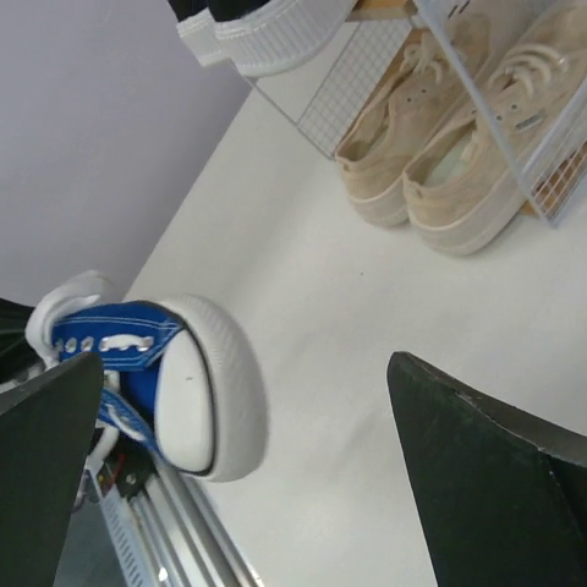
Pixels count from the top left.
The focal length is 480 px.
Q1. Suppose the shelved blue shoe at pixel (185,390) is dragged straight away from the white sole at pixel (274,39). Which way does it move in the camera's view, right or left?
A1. Left

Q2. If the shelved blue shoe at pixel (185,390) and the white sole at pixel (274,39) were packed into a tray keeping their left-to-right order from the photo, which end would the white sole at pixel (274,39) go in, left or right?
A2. Right

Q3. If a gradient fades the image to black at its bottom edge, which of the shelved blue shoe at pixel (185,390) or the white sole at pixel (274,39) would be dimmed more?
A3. The shelved blue shoe

